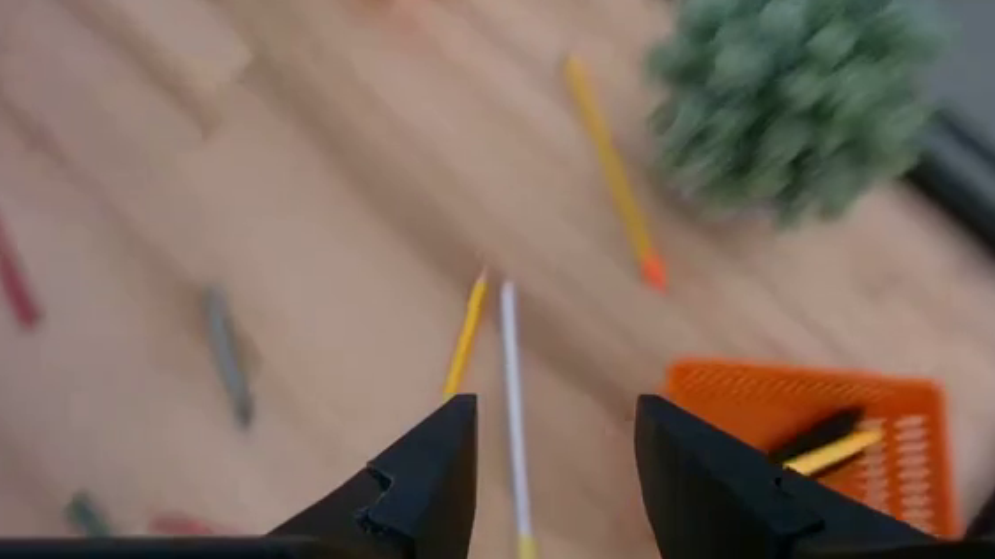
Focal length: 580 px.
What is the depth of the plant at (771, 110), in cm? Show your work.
Real size ~ 13.4 cm
Opposite edges: (655, 110), (928, 110)
Size in the image = 928 - 655 = 273 px
Distance from the camera = focal length * real size / size in the image = 580 * 13.4 / 273 = 28.5 cm
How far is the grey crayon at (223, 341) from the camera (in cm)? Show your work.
Real size ~ 8.7 cm
Opposite edges: (209, 287), (245, 426)
Size in the image = sqrt((245 - 209)**2 + (426 - 287)**2) = 144 px
Distance from the camera = focal length * real size / size in the image = 580 * 8.7 / 144 = 35.0 cm
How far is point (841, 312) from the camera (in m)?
0.373
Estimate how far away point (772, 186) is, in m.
0.283
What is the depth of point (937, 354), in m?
0.371
